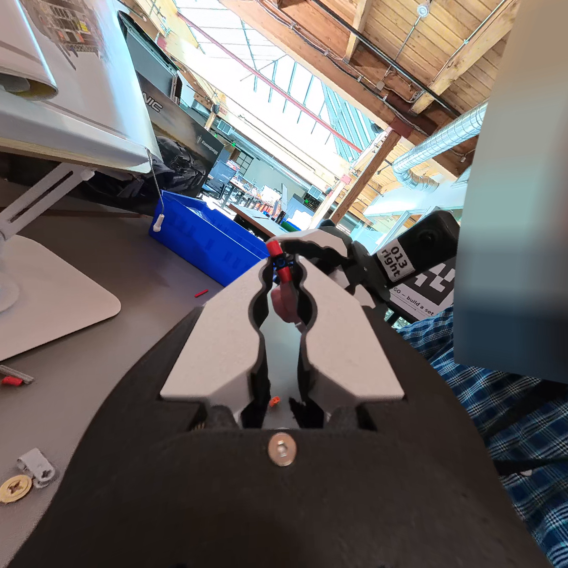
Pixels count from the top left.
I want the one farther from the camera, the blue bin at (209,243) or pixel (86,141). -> The blue bin at (209,243)
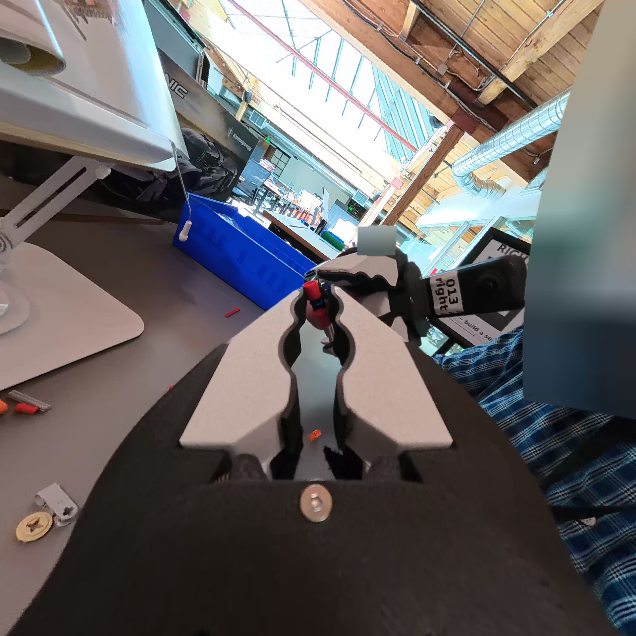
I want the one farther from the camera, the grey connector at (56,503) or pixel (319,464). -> Pixel (319,464)
